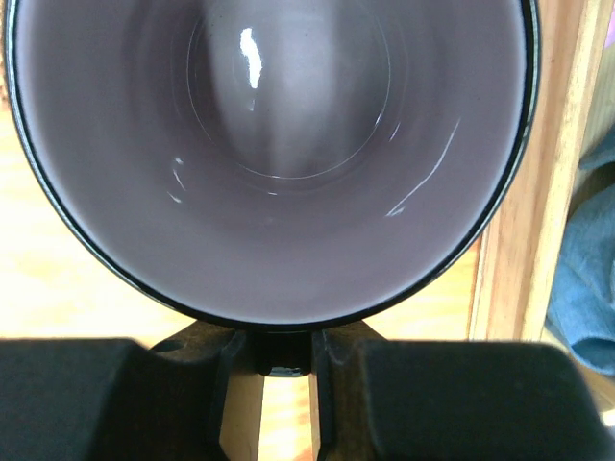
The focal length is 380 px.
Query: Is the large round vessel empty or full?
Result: It is empty.
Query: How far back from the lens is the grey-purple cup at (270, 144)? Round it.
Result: 15 cm
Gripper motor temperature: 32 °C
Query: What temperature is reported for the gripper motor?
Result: The reported gripper motor temperature is 32 °C.
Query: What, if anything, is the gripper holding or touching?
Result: The gripper's dark fingers appear to be at the rim of a grey-purple cup.
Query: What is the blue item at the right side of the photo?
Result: It appears to be a piece of blue fabric.
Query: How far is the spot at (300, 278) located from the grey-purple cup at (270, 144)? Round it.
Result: 7 cm
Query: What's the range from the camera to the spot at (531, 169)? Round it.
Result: 22 cm
